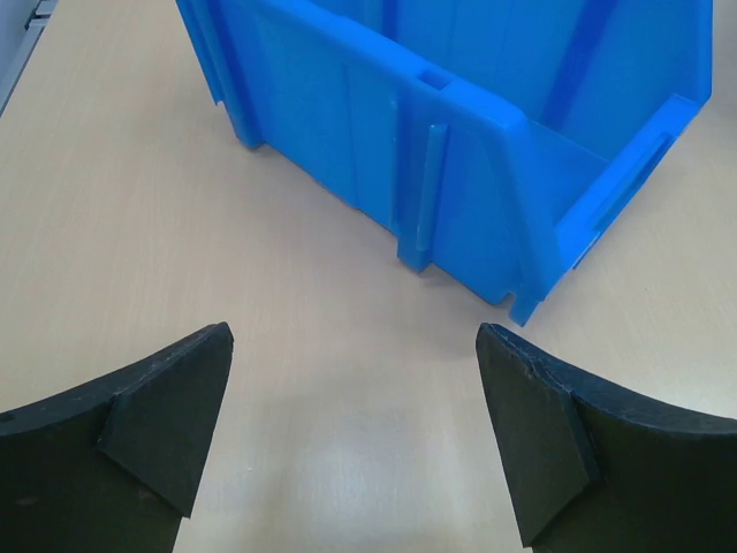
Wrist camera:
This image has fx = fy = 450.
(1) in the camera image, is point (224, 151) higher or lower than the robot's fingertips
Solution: Higher
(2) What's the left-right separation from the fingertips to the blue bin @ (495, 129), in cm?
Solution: Right: 4.2 cm
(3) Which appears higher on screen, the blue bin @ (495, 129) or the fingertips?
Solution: The blue bin @ (495, 129)
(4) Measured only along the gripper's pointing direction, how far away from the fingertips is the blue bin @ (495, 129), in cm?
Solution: 3.6 cm
